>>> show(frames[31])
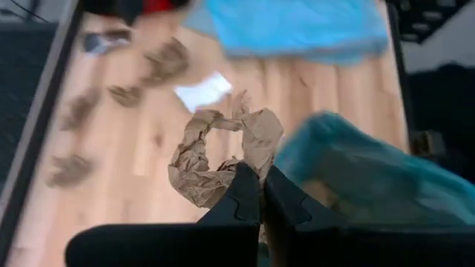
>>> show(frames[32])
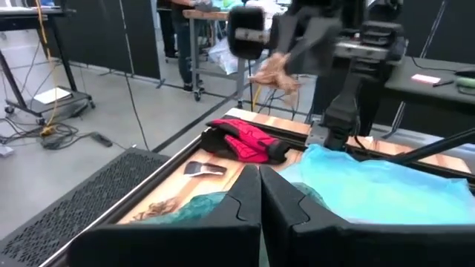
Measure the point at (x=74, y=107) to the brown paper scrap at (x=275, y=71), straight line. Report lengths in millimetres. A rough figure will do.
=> 2857
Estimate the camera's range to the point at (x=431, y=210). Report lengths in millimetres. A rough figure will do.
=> 509
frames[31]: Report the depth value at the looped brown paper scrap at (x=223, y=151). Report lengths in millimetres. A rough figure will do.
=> 472
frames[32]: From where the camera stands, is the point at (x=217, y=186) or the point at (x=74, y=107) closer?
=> point at (x=217, y=186)
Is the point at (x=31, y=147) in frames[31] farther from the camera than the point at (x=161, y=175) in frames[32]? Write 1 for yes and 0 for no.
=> 0
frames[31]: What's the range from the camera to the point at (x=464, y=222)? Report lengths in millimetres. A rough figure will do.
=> 214
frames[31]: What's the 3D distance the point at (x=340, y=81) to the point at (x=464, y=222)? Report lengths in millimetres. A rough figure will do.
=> 365
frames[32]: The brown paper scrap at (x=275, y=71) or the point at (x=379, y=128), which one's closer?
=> brown paper scrap at (x=275, y=71)
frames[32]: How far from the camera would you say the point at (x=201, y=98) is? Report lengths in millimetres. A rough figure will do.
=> 2974
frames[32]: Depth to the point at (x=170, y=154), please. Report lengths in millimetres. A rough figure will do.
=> 1962
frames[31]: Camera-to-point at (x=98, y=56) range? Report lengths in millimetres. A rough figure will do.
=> 525
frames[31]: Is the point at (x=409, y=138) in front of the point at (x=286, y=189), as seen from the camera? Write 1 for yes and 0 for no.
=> 0
